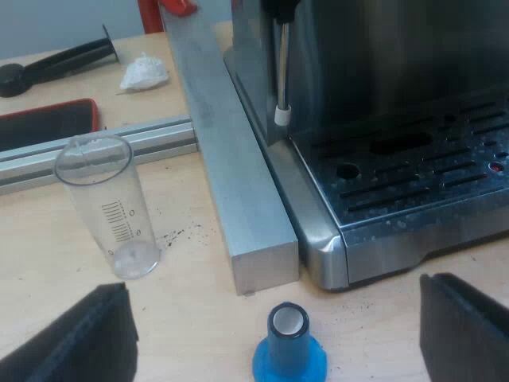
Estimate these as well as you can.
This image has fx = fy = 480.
Were both items moved onto the same ray from the camera without changing their distances, which would be the occluded one, the blue tamper or the white tissue?
The white tissue

If a robot told to pick up whichever of the metal bar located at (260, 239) or the white tissue is on the right grabbed the wrong one, which did it grab?
The white tissue

If a push sent the white tissue sliding away from the blue tamper, which direction would it head from the camera's viewpoint, right or left?
Left

In top-left-origin pixel coordinates, would checking whether the y of the blue tamper is below the y of the white tissue numerically return true?
No

